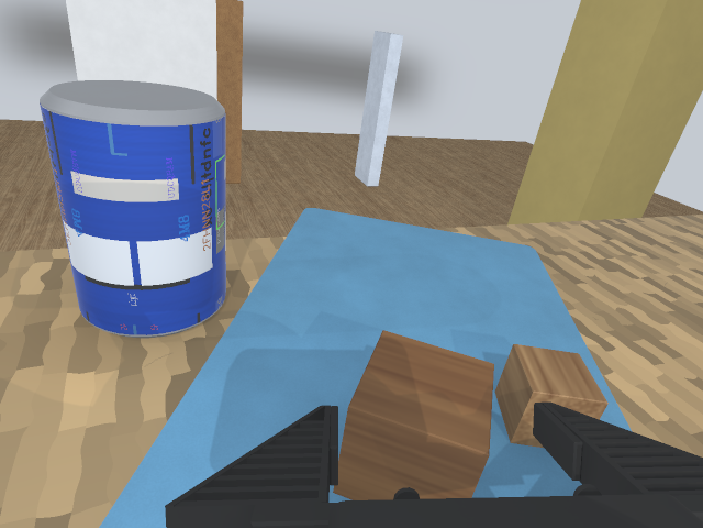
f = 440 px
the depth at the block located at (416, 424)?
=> The camera sees the block located at (416, 424) at a depth of 0.138 metres.
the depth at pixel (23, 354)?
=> The camera sees pixel (23, 354) at a depth of 0.201 metres.
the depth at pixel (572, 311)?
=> The camera sees pixel (572, 311) at a depth of 0.299 metres.
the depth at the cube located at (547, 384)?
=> The camera sees the cube located at (547, 384) at a depth of 0.183 metres.
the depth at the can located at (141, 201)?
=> The camera sees the can located at (141, 201) at a depth of 0.184 metres.
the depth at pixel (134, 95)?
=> The camera sees pixel (134, 95) at a depth of 0.193 metres.
